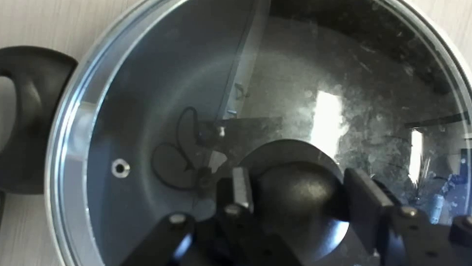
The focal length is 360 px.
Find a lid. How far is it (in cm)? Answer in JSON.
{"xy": [247, 61], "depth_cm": 20.3}
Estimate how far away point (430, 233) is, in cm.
11.1
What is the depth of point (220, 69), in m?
0.20
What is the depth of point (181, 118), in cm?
20.6
